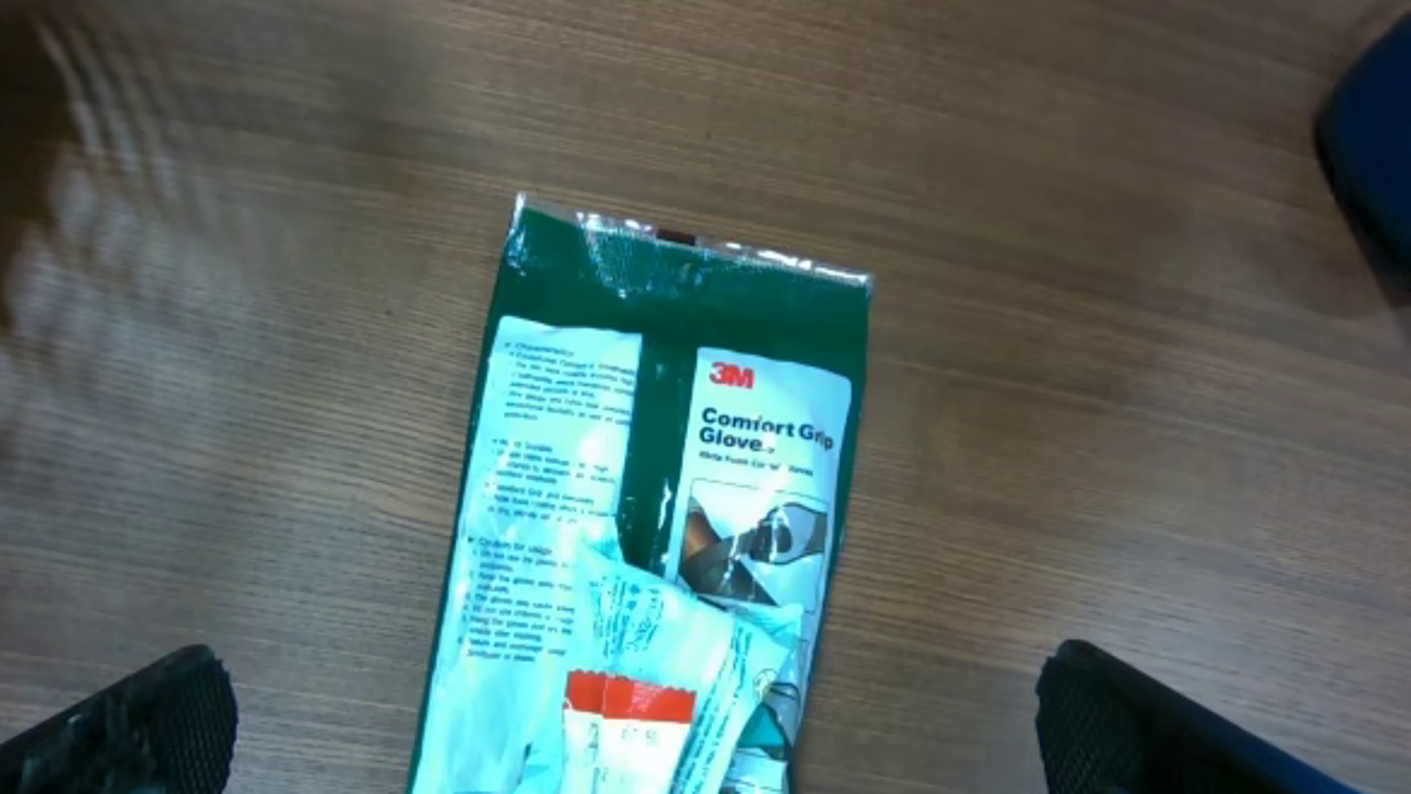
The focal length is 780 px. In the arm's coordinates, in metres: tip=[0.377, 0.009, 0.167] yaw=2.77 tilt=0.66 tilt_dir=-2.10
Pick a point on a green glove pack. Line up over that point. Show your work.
Green glove pack: pixel (664, 532)
Where the gripper would land: (582, 613)
Gap right in the image ~ 0.027 m
Gap up in the image ~ 0.027 m
Image right, in the arm's axes = (cos(yaw), sin(yaw)) = (cos(2.77), sin(2.77)) = (-0.932, 0.363)
Image up, in the arm's axes = (-sin(yaw), cos(yaw)) = (-0.363, -0.932)
Move = gap right * image right + gap up * image up = 0.027 * (-0.932, 0.363) + 0.027 * (-0.363, -0.932) = (-0.035, -0.015) m
Target = tip + move = (0.377, 0.009) + (-0.035, -0.015) = (0.342, -0.006) m
Distance to move = sqrt((-0.035)**2 + (-0.015)**2) = 0.038 m
Lined up already (within 0.02 m)? 0.038 >= 0.02, so no
